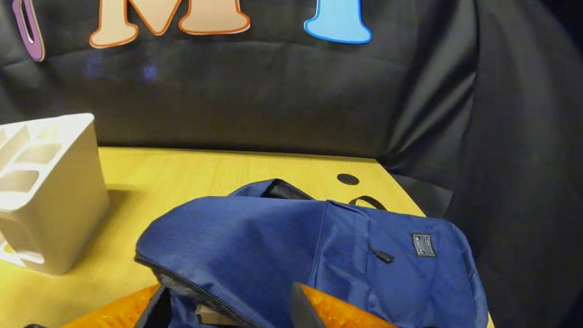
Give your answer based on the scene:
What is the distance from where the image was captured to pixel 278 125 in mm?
632

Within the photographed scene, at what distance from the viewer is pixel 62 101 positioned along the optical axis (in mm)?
473

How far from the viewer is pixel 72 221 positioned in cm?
25.1

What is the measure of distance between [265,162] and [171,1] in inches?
19.67

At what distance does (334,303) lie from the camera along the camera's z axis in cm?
11.5

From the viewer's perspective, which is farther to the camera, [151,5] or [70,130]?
[151,5]

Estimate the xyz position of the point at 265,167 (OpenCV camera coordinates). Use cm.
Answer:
(-6.1, 0.8, 59.6)

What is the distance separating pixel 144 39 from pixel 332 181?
57.9 centimetres

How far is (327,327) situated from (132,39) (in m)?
0.662

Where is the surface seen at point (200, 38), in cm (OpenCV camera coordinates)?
(-18.7, -32.9, 48.6)

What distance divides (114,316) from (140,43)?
2.026 feet

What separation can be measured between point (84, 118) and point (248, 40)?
0.390 metres

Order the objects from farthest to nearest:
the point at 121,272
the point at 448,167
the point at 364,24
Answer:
the point at 448,167 > the point at 364,24 > the point at 121,272

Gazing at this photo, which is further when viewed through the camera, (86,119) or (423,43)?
(423,43)

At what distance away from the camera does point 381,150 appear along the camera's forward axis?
70.9cm

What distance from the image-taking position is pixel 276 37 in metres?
0.516

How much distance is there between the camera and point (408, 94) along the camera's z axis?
2.064ft

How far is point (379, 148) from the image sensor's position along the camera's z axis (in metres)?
0.704

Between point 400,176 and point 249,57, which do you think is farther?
point 400,176

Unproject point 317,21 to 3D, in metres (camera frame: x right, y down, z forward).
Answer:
(0.079, -0.372, 0.505)

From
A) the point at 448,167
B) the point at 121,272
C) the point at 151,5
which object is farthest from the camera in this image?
the point at 448,167

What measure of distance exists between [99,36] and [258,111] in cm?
46.2

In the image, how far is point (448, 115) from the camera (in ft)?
2.236
